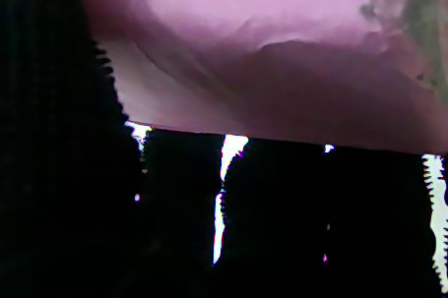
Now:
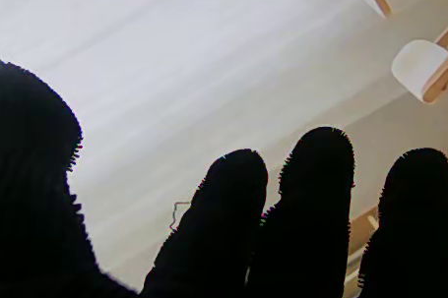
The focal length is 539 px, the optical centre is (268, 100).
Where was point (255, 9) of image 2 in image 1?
hidden
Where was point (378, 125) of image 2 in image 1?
out of view
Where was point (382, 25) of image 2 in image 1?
out of view
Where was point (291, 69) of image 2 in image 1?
hidden
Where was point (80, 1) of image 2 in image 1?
hidden
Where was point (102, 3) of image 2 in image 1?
hidden
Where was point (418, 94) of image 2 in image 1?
out of view
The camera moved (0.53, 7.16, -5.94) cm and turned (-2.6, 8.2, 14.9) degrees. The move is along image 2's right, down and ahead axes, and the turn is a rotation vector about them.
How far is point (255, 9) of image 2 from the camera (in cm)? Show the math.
In image 1: hidden, so can't triangulate
Estimated depth ≈ 47.5 cm
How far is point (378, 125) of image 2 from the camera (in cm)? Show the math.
In image 1: out of view, so can't triangulate
Estimated depth ≈ 43.5 cm
